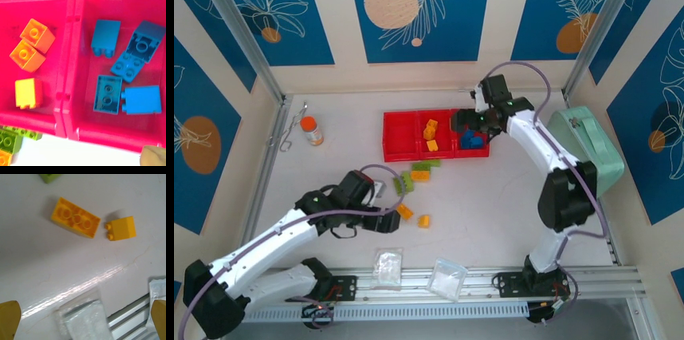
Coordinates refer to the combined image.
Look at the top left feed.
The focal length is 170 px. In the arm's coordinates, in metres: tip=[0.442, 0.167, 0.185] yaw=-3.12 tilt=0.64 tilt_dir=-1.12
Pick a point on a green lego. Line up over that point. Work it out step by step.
Green lego: pixel (0, 136)
Where the gripper would land: (91, 129)
Offset right in the picture ≈ -0.153 m
Offset up in the picture ≈ -0.021 m
Picture right, in the arm's axes = (cos(yaw), sin(yaw)) = (cos(-3.12), sin(-3.12)) = (-1.000, -0.022)
Picture up, in the arm's axes = (-sin(yaw), cos(yaw)) = (0.022, -1.000)
Move = offset right × picture right + offset up × picture up = -0.153 × (-1.000, -0.022) + (-0.021) × (0.022, -1.000) = (0.153, 0.024) m
Target = tip + move = (0.442, 0.167) + (0.153, 0.024) = (0.595, 0.191) m
Distance to move = √(0.153² + 0.024²) = 0.155 m
Lined up already (within 0.02 m)? 0.155 ≥ 0.02, so no
